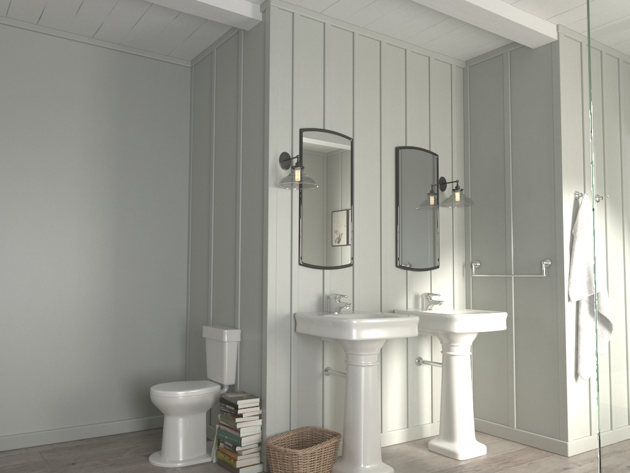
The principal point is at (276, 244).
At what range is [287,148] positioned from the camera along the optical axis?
3284 mm

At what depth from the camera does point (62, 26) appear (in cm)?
366

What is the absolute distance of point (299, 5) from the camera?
336cm

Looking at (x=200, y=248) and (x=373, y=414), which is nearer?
(x=373, y=414)

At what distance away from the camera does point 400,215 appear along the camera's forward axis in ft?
12.3

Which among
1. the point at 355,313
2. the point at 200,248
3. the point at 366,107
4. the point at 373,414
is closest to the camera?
the point at 373,414

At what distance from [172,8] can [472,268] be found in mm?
2748

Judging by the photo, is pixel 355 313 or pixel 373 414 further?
pixel 355 313

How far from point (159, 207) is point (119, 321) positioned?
2.89 feet

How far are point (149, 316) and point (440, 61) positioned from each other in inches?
113

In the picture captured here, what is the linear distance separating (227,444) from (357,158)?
1.94m

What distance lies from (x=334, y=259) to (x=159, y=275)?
54.7 inches

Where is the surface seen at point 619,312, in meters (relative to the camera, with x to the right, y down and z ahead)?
(0.93, 0.18, 1.47)

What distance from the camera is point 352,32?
3.61 meters

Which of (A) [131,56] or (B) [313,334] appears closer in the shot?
(B) [313,334]

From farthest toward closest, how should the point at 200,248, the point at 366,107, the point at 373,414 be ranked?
1. the point at 200,248
2. the point at 366,107
3. the point at 373,414

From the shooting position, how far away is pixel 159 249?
13.3 ft

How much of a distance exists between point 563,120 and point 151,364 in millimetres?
3293

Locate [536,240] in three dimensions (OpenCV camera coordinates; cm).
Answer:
(175, -3, 366)

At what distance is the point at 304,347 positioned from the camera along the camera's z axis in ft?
10.8

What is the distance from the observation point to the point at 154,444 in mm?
3579

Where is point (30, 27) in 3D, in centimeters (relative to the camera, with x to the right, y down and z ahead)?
(-164, -145, 361)

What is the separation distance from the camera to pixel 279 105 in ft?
10.7
